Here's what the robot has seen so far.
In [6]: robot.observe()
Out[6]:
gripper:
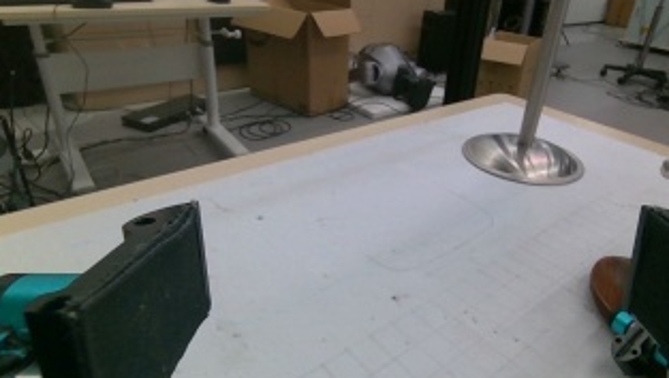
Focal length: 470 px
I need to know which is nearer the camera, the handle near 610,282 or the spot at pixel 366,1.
handle near 610,282
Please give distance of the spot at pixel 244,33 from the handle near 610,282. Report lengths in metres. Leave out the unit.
2.50
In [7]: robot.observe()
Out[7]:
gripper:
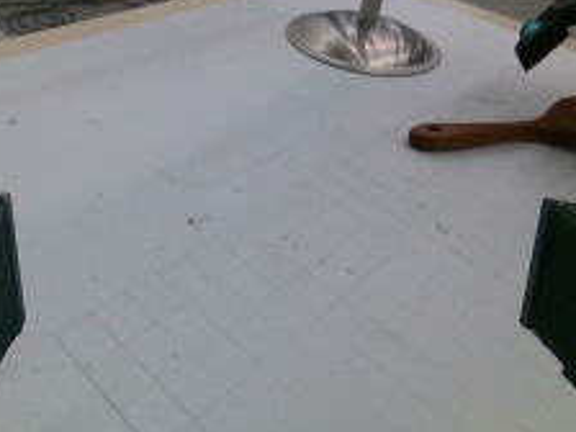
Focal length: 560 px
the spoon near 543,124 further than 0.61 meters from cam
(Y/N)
N
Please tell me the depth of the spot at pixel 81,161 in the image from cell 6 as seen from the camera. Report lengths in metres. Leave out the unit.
1.78
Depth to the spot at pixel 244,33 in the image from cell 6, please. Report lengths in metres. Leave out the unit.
2.56
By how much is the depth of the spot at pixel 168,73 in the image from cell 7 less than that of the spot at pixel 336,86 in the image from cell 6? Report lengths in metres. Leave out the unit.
2.01
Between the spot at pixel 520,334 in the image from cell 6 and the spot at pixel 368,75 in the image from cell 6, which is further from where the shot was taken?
spot at pixel 368,75 in the image from cell 6
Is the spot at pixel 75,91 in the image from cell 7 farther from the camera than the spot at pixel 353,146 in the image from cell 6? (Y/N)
N
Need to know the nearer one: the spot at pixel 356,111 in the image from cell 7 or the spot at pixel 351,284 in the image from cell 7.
spot at pixel 351,284 in the image from cell 7
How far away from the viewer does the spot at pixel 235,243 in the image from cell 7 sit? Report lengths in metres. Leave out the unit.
0.30
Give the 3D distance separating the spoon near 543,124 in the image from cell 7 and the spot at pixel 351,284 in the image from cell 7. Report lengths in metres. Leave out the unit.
0.24
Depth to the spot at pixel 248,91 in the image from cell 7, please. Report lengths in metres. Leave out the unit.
0.44
